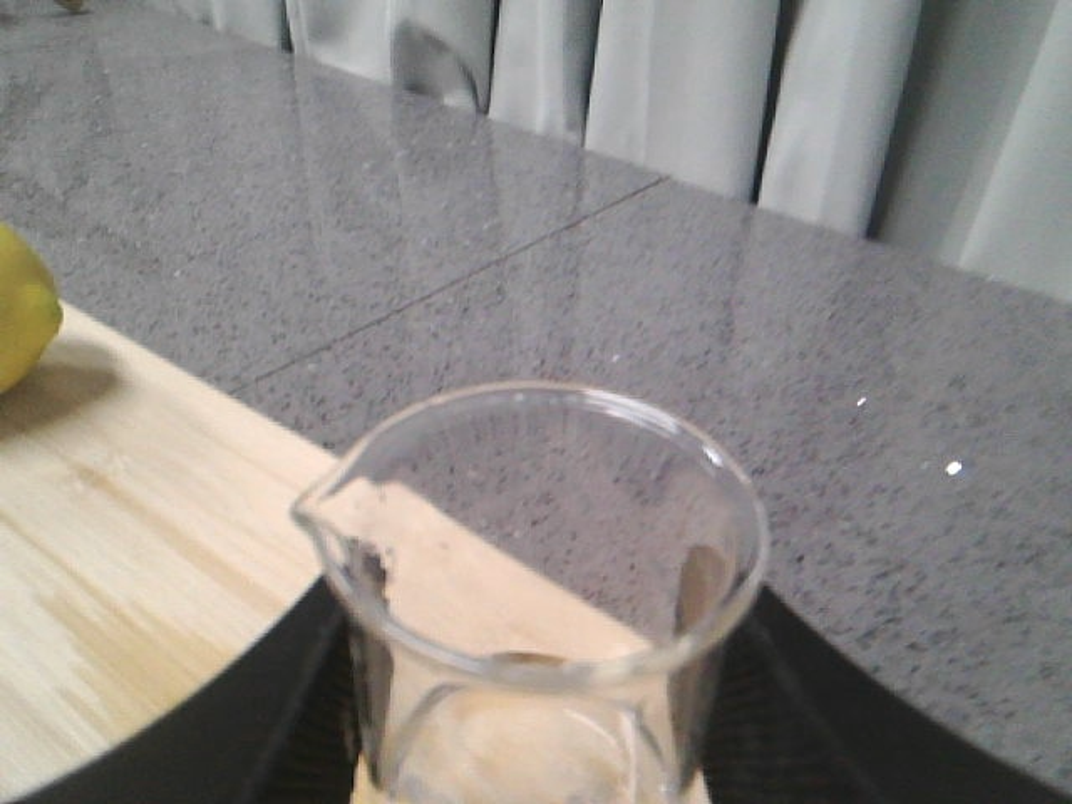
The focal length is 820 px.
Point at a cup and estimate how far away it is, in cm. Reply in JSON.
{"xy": [508, 573], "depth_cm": 15.2}
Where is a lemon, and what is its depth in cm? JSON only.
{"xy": [30, 314], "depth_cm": 23.7}
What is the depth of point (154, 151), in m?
0.486
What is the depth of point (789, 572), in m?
0.240
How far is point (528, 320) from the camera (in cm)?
35.2
